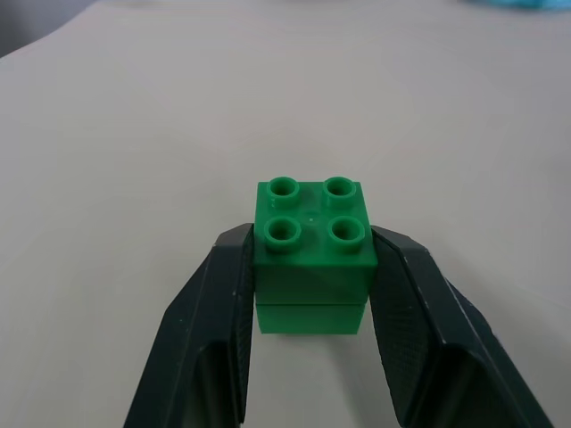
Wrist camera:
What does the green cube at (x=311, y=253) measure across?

For the green cube at (x=311, y=253), the width is 3.0 centimeters.

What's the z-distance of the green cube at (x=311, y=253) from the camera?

Measured from the camera, the green cube at (x=311, y=253) is 8.7 centimeters away.

